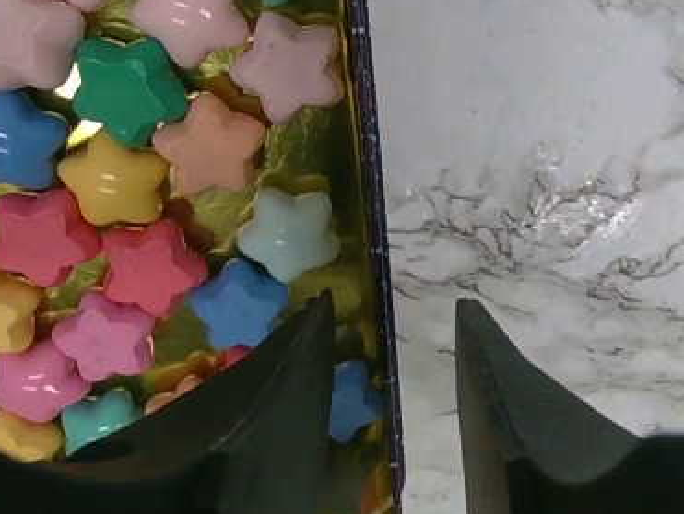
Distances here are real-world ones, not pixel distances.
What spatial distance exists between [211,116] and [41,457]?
10.1 centimetres

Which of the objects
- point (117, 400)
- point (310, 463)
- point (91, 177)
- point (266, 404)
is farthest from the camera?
point (117, 400)

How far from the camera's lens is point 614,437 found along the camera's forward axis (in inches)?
2.98

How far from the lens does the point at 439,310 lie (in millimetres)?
204

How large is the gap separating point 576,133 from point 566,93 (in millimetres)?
11

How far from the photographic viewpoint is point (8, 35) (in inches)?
5.77

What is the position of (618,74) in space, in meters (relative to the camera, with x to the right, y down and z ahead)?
(0.070, -0.046, 0.175)

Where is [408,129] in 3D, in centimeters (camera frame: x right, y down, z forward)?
(1.7, -3.2, 18.0)

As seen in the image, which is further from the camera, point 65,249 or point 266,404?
point 65,249

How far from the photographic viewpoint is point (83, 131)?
0.167 metres

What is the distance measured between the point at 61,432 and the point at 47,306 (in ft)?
0.118

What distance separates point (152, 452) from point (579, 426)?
0.046m

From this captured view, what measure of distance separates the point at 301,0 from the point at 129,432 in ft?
0.334

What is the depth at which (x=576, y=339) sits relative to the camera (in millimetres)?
211

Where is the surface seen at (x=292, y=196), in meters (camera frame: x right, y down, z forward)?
(-0.011, -0.015, 0.175)

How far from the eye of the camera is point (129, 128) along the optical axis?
0.157 meters

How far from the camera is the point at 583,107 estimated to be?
0.179 meters

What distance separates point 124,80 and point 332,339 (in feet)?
0.223

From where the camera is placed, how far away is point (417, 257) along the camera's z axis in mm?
196

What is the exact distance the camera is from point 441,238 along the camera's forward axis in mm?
194

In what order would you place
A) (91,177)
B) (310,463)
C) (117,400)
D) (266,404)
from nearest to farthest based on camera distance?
(266,404) < (310,463) < (91,177) < (117,400)

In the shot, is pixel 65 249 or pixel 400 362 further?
pixel 400 362

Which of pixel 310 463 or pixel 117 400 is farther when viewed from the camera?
pixel 117 400
